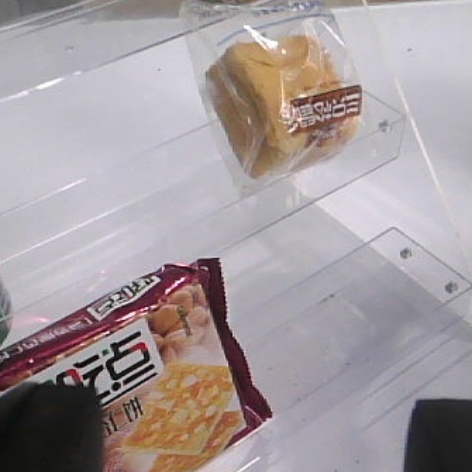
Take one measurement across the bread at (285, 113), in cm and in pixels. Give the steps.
True size ≈ 7.6 cm
Opposite edges: (254, 41), (308, 163)
Apparent size = √((308 − 254)² + (163 − 41)²) = 133 px
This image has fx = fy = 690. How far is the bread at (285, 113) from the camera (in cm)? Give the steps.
Depth = focal length × true size / apparent size = 690 × 7.6 / 133 = 39.4 cm
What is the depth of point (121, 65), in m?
0.76
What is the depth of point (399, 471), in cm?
41.5
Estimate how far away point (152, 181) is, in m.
0.62
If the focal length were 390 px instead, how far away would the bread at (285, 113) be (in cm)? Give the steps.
Depth = focal length × true size / apparent size = 390 × 7.6 / 133 = 22.3 cm
